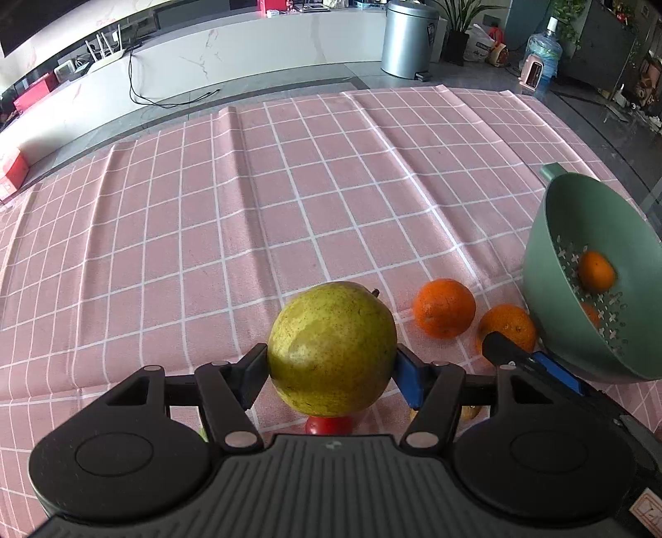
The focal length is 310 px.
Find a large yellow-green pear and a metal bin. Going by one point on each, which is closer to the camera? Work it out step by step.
Large yellow-green pear: pixel (331, 347), depth ≈ 11.5 cm
Metal bin: pixel (407, 39), depth ≈ 106.3 cm
Compare the depths: 11.5 < 106.3
Closer to the camera: large yellow-green pear
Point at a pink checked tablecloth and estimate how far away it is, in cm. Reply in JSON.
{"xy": [248, 207], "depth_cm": 26.3}
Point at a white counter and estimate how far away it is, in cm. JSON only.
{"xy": [248, 46], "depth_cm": 108.5}
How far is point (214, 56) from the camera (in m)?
1.065
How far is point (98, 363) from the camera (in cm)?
18.6
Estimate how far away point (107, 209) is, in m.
0.268
